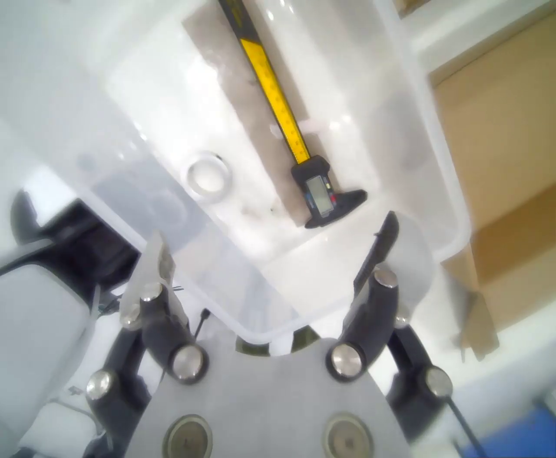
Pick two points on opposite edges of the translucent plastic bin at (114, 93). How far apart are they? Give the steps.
Actual size ≈ 24.8 cm
Opposite edges: (234, 39), (234, 330)
Size in the image = 330 - 39 = 291 px
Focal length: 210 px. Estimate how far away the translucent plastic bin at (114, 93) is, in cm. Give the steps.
Distance from the camera = focal length · actual size / size in the image = 210 · 24.8 / 291 = 17.9 cm
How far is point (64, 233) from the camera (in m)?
0.637
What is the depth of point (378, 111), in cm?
19.0
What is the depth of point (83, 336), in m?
0.358
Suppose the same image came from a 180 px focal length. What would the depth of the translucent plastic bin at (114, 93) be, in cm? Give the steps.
Distance from the camera = focal length · actual size / size in the image = 180 · 24.8 / 291 = 15.3 cm
